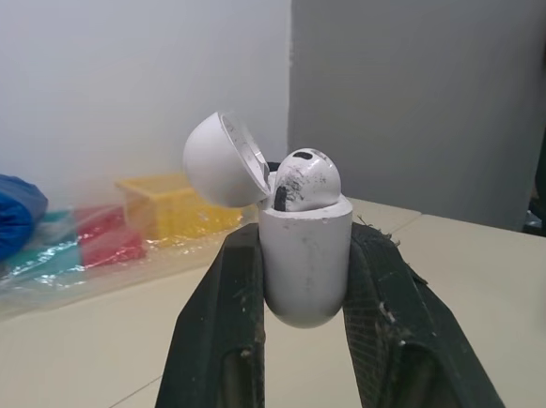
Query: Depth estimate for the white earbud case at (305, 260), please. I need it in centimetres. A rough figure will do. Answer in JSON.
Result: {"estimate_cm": 7}
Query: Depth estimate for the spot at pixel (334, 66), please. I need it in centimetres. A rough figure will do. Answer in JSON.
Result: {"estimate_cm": 83}
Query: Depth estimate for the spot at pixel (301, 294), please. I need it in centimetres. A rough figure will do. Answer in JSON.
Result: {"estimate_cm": 8}
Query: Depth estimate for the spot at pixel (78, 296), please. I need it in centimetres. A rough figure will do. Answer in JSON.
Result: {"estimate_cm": 35}
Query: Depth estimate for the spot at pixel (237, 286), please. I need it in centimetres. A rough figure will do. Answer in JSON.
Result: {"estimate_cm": 7}
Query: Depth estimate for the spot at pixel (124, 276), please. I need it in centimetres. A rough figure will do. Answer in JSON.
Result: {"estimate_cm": 39}
